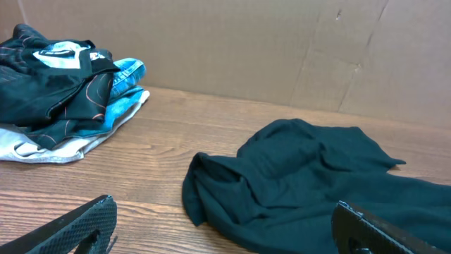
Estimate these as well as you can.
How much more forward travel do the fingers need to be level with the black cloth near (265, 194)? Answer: 18.6cm
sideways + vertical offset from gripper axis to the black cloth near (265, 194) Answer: 5.7cm to the right and 16.2cm down
